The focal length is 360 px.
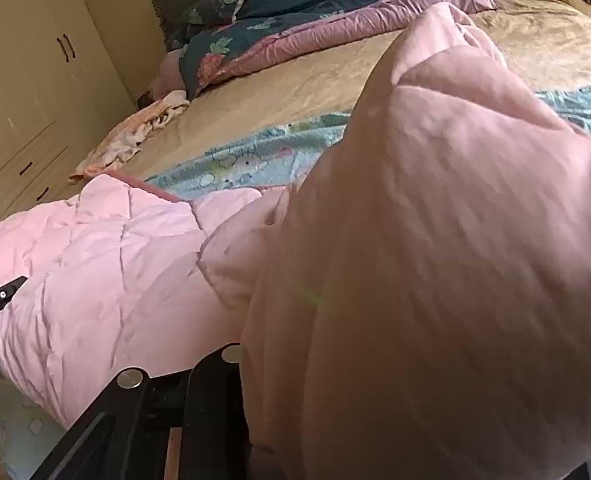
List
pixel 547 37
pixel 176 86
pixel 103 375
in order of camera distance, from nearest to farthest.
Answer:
pixel 103 375, pixel 547 37, pixel 176 86

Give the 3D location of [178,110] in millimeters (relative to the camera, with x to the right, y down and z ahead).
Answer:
(-452, -463, 1207)

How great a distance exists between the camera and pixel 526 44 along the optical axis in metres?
0.54

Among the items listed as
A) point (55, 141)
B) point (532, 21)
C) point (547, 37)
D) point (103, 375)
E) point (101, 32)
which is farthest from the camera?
point (101, 32)

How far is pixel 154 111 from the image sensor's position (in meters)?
1.16

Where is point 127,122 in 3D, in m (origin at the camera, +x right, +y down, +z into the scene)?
(-0.649, -0.415, 1.173)

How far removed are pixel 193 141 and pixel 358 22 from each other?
65.8cm

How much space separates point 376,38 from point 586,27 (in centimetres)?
62.1

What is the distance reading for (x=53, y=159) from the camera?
1948 millimetres

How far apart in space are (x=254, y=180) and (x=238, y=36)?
36.54 inches

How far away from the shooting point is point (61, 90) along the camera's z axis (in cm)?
196.7

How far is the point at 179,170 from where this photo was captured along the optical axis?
2.074ft

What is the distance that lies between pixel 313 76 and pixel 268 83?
0.622 feet

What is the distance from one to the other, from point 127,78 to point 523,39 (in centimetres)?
282.4

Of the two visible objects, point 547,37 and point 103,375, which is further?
point 547,37

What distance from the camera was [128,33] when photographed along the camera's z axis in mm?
2161

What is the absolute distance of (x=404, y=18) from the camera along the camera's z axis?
0.91 m

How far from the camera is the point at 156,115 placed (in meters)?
1.16

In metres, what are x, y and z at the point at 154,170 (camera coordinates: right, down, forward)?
(-0.337, -0.154, 0.782)

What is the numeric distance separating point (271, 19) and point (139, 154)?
0.69 metres

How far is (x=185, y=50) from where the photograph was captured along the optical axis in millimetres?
1330

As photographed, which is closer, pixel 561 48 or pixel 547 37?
pixel 561 48

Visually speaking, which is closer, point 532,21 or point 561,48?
point 561,48
